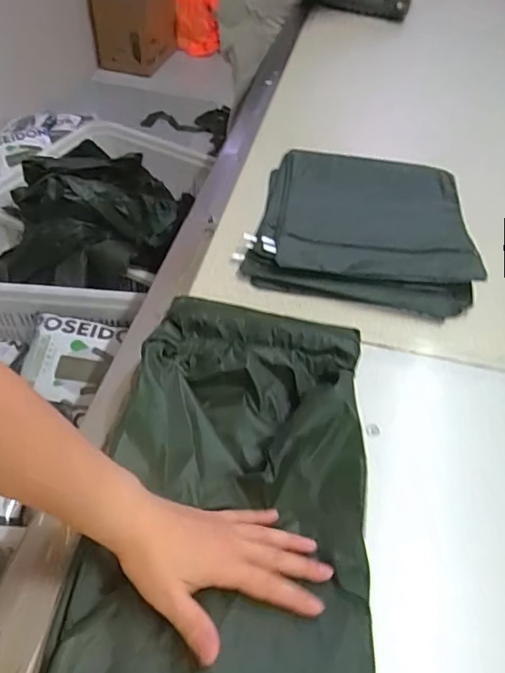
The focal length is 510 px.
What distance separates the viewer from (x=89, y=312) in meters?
1.20

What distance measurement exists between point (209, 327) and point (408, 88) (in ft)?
3.87

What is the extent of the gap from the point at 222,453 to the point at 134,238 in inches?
35.93

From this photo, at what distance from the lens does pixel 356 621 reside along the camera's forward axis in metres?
0.38

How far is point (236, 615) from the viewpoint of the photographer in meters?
0.35

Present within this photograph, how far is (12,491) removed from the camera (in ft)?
1.08

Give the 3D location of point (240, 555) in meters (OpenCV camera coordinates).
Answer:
(-0.009, 0.163, 0.381)

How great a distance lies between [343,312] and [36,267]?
920 mm

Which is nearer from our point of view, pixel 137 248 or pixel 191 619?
pixel 191 619

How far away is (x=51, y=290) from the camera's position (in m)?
1.19

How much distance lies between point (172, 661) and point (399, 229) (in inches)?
24.09

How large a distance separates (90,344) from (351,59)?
1021 mm

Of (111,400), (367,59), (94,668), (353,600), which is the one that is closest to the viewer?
(94,668)

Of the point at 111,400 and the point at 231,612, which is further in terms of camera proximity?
the point at 111,400

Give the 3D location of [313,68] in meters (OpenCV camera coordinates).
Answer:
(0.161, -0.702, 1.339)

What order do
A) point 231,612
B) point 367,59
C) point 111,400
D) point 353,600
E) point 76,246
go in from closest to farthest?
point 231,612 → point 353,600 → point 111,400 → point 76,246 → point 367,59

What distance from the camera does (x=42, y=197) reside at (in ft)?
4.11

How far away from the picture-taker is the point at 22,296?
3.879ft

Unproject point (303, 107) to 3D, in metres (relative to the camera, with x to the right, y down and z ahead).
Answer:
(0.137, -0.613, 1.365)

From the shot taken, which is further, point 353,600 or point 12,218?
point 12,218

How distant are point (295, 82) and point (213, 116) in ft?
4.63

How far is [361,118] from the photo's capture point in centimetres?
141.2

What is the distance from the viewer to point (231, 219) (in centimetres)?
133.0
